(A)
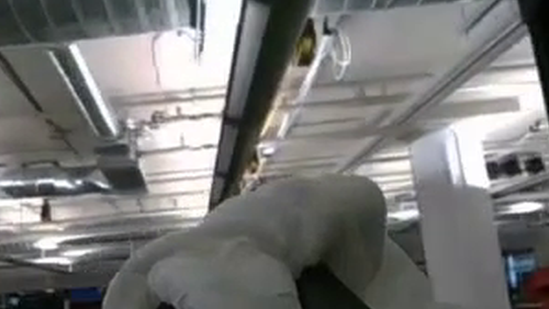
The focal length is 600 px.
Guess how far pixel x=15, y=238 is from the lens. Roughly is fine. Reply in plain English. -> I'd say 5.3 metres.
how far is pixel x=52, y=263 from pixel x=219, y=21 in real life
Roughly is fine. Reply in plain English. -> Around 3.5 metres, point to point.
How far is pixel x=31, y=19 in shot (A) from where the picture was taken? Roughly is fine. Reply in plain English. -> The depth is 2.5 metres.
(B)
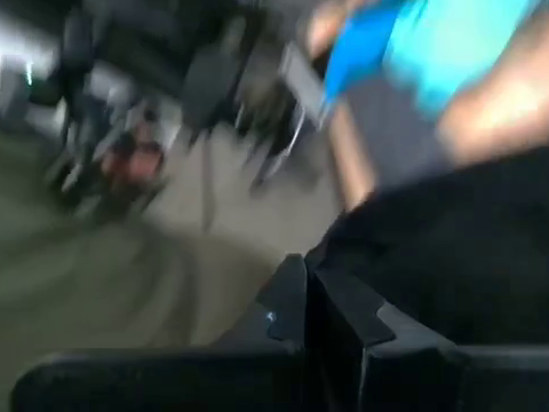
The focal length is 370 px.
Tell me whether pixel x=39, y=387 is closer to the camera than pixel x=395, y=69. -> yes
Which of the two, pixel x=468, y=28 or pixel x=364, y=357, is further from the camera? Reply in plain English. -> My answer is pixel x=468, y=28.
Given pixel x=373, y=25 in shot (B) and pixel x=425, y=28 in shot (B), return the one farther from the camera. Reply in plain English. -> It's pixel x=373, y=25 in shot (B).
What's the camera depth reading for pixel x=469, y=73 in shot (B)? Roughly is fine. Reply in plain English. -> Pixel x=469, y=73 in shot (B) sits about 0.5 metres away.
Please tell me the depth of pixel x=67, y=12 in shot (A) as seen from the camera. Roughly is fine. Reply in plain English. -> 2.5 metres from the camera.
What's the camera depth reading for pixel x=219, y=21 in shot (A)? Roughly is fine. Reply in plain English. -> Around 2.8 metres.
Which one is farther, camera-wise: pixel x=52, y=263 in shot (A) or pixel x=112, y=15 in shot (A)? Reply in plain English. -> Pixel x=52, y=263 in shot (A) is deeper.
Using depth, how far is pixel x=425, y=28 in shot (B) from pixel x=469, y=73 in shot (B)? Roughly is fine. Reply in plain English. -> The distance is about 0.1 metres.
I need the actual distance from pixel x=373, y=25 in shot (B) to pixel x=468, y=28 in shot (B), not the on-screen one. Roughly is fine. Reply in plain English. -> I'd say 0.2 metres.
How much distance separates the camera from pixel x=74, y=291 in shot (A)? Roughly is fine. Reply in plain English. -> It's about 5.2 metres away.
